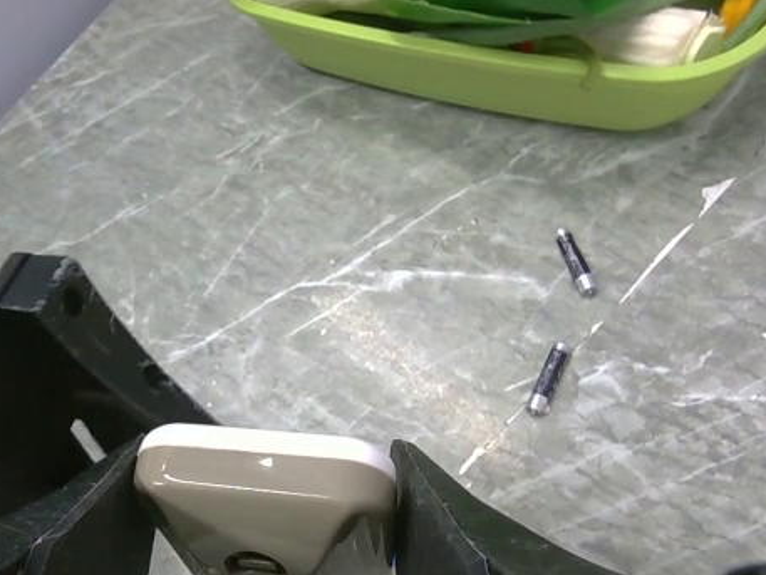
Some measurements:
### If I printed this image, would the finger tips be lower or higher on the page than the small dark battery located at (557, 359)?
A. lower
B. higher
A

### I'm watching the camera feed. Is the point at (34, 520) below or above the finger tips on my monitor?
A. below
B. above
A

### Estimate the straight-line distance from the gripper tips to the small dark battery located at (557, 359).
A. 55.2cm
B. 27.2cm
B

